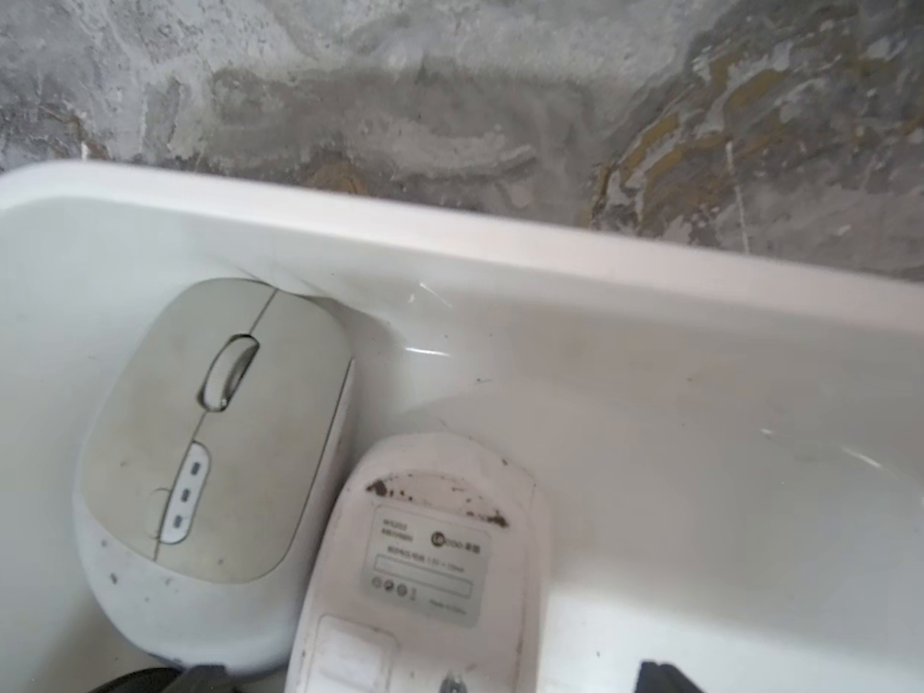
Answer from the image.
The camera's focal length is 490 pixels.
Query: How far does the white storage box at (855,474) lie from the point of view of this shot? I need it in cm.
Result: It's roughly 12 cm from the lens.
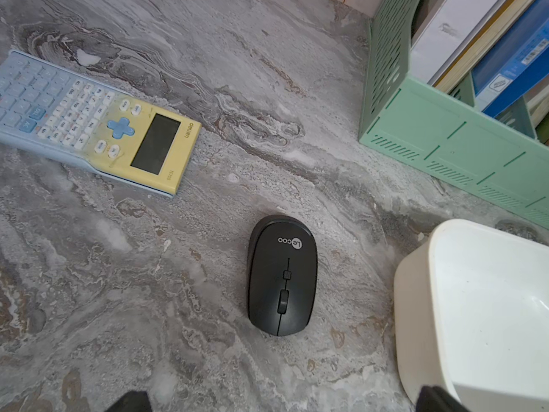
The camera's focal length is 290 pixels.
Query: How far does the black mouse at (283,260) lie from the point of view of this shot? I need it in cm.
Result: It's roughly 22 cm from the lens.
